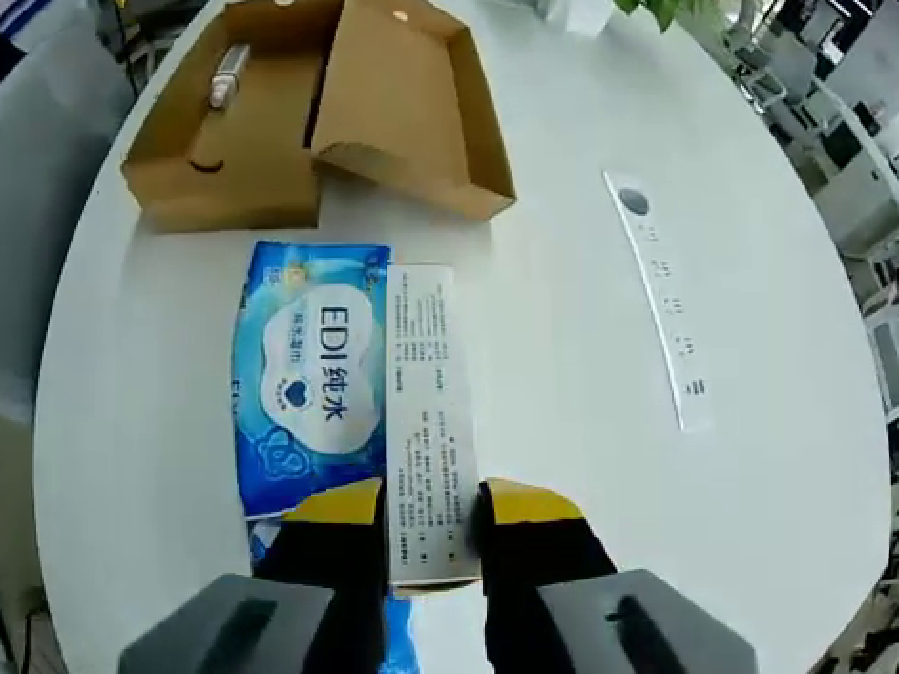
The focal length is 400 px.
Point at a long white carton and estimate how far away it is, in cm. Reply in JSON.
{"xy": [432, 409], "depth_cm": 12.2}
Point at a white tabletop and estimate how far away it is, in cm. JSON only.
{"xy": [586, 331], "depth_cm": 32.2}
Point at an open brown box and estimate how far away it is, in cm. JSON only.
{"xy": [235, 130], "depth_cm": 35.7}
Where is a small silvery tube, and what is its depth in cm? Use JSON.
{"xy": [228, 69], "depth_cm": 36.0}
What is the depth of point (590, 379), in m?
0.305
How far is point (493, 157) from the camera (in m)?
0.334
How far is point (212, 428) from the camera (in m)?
0.245
